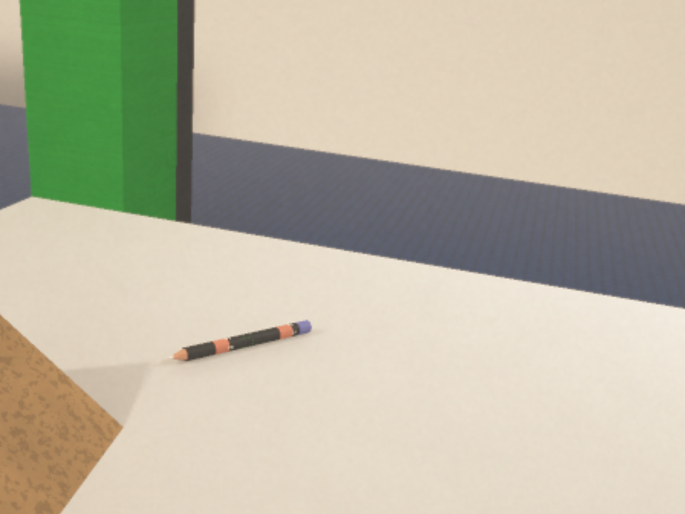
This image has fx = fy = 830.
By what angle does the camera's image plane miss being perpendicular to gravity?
70 deg.
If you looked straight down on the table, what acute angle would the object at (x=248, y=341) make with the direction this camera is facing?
51 deg.
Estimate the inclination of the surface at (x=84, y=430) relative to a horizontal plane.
41 deg.
